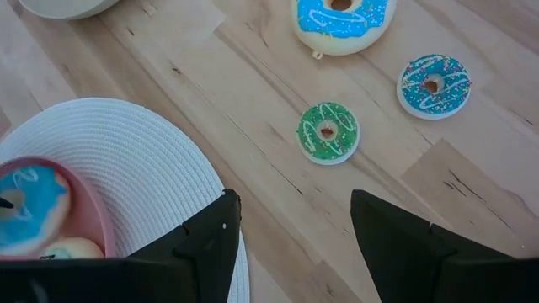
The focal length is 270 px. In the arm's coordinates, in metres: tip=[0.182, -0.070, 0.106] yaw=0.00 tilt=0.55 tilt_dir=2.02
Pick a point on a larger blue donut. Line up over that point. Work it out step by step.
Larger blue donut: pixel (32, 179)
Going straight down, the gripper lands at: (319, 195)
Offset right in the picture ≈ -0.261 m
Offset up in the picture ≈ 0.012 m
Picture right, in the arm's axes = (cos(yaw), sin(yaw)) = (cos(0.00), sin(0.00)) = (1.000, 0.000)
Picture up, in the arm's axes = (-sin(yaw), cos(yaw)) = (0.000, 1.000)
Move = offset right × picture right + offset up × picture up = -0.261 × (1.000, 0.000) + 0.012 × (0.000, 1.000) = (-0.261, 0.012) m
New position = tip + move = (0.182, -0.070) + (-0.261, 0.012) = (-0.079, -0.058) m
Distance to move = √((-0.261)² + 0.012²) = 0.261 m
Lined up already (within 0.02 m)? 0.261 ≥ 0.02, so no
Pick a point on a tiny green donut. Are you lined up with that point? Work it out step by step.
Tiny green donut: pixel (328, 133)
Going straight down, the gripper lands at: (319, 195)
Offset right in the picture ≈ 0.009 m
Offset up in the picture ≈ 0.048 m
Picture right, in the arm's axes = (cos(yaw), sin(yaw)) = (cos(0.00), sin(0.00)) = (1.000, 0.000)
Picture up, in the arm's axes = (-sin(yaw), cos(yaw)) = (0.000, 1.000)
Move = offset right × picture right + offset up × picture up = 0.009 × (1.000, 0.000) + 0.048 × (0.000, 1.000) = (0.009, 0.048) m
New position = tip + move = (0.182, -0.070) + (0.009, 0.048) = (0.191, -0.022) m
Distance to move = √(0.009² + 0.048²) = 0.049 m
Lined up (within 0.02 m)? 0.049 ≥ 0.02, so no
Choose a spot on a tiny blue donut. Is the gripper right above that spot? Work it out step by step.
Tiny blue donut: pixel (433, 83)
Going straight down, the gripper lands at: (319, 195)
Offset right in the picture ≈ 0.085 m
Offset up in the picture ≈ 0.082 m
Picture right, in the arm's axes = (cos(yaw), sin(yaw)) = (cos(0.00), sin(0.00)) = (1.000, 0.000)
Picture up, in the arm's axes = (-sin(yaw), cos(yaw)) = (0.000, 1.000)
Move = offset right × picture right + offset up × picture up = 0.085 × (1.000, 0.000) + 0.082 × (0.000, 1.000) = (0.085, 0.082) m
New position = tip + move = (0.182, -0.070) + (0.085, 0.082) = (0.267, 0.012) m
Distance to move = √(0.085² + 0.082²) = 0.118 m
Lined up (within 0.02 m)? 0.118 ≥ 0.02, so no
